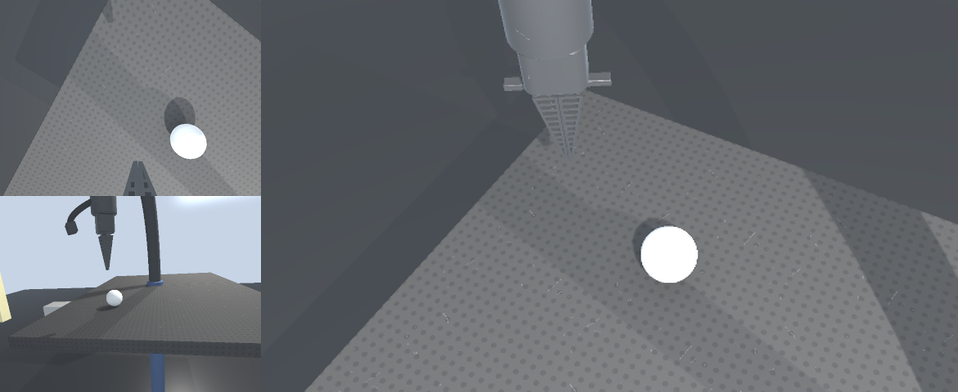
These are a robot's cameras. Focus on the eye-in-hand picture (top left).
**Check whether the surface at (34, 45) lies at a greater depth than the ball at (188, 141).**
Yep.

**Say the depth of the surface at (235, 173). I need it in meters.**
0.266 m.

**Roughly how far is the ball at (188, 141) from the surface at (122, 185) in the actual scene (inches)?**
7.1 in.

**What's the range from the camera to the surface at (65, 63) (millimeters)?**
1012 mm.

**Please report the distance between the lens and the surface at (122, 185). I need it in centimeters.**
27.6 cm.

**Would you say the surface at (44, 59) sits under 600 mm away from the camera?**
Nope.

